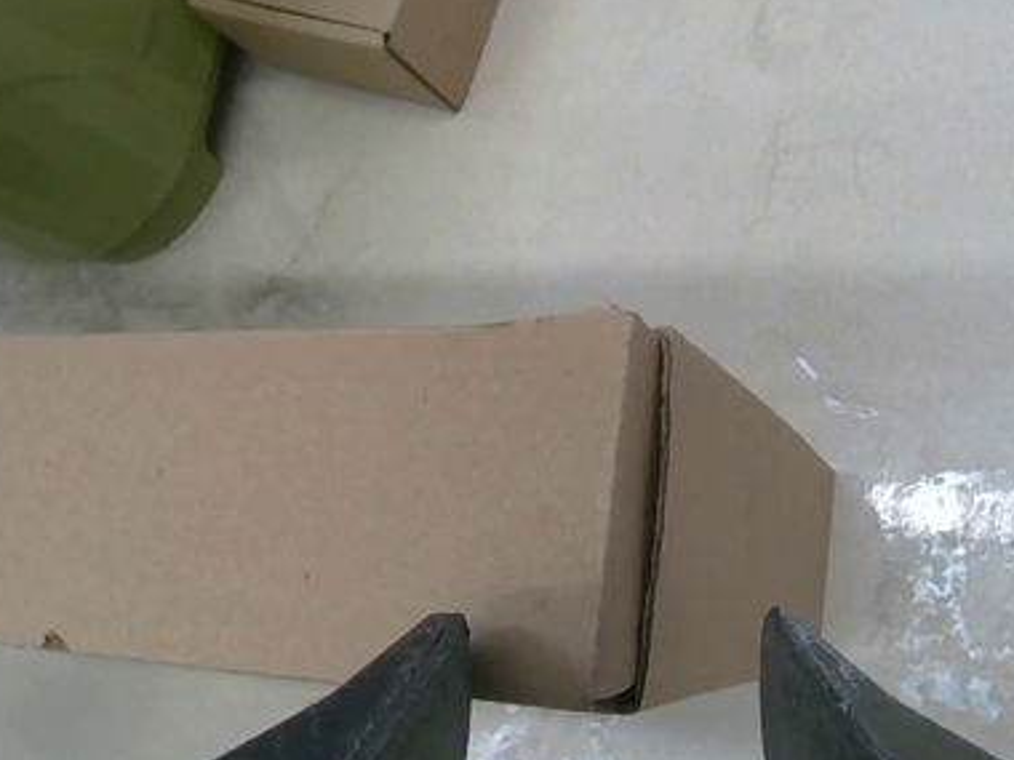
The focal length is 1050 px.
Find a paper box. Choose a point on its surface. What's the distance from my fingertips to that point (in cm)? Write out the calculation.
Where the fingertips would meet: pixel (611, 636), depth ≈ 14.9 cm
Paper box: pixel (212, 500), depth ≈ 17.4 cm
Forward = object depth - fingertip depth = 17.4 - 14.9 = 2.5 cm
Right of the fingertips ≈ -6.7 cm
Down from the fingertips ≈ -2.0 cm
Distance = √(forward² + right² + down²) = √(2.5² + (-6.7)² + (-2.0)²) = 7.4 cm
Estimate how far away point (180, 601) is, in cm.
17.3
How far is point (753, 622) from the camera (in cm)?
23.1
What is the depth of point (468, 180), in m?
0.387
